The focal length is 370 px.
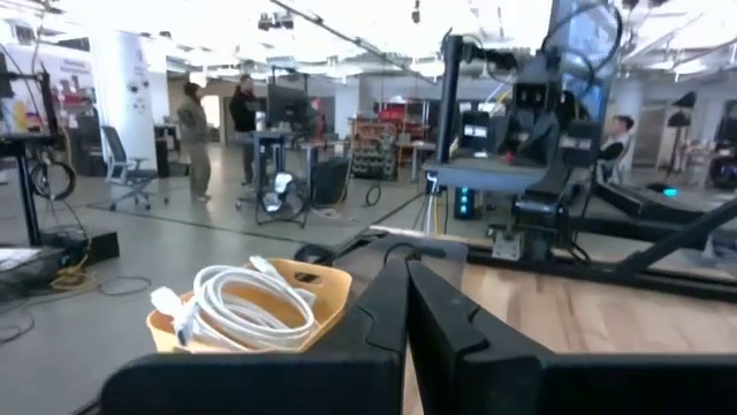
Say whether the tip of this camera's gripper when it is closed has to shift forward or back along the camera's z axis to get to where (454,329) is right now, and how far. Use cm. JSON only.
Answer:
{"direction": "back", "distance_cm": 4.4}

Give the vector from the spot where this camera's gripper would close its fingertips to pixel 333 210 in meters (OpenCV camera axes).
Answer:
(-0.366, -0.024, 3.346)

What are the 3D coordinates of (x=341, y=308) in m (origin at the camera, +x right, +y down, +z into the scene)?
(-0.034, 0.110, 0.421)

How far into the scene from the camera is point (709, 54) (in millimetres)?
3360

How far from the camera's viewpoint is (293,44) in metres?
4.139

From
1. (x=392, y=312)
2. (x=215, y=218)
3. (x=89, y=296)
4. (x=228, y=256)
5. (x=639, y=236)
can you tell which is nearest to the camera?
(x=392, y=312)

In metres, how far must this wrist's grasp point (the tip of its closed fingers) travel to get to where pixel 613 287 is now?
0.670

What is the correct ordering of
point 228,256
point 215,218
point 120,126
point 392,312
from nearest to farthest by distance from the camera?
point 392,312 → point 228,256 → point 215,218 → point 120,126

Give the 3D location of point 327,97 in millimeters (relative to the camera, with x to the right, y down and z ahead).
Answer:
(-513, -1314, 4317)

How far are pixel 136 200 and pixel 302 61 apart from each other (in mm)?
2258

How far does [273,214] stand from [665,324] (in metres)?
3.087

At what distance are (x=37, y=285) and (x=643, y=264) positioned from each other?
9.142ft

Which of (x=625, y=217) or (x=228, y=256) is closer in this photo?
(x=625, y=217)

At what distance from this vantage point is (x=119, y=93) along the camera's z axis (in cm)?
380.4

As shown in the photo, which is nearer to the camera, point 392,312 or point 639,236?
point 392,312

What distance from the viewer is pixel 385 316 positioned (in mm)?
71

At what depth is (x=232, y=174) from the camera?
4256 mm

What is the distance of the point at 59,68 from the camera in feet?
12.063

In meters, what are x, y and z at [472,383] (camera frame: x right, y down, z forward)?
(0.014, 0.025, 0.053)

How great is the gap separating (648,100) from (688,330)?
384.9 centimetres

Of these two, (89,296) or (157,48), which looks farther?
(157,48)

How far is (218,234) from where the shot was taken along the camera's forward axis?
2842 mm

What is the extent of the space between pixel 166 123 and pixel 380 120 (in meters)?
2.476

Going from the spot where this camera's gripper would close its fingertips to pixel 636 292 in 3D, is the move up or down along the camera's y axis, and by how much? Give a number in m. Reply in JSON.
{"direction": "down", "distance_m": 0.116}

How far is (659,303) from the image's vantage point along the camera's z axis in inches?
22.83

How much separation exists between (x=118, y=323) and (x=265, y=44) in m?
3.375

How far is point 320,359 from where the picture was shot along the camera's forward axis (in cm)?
3.6
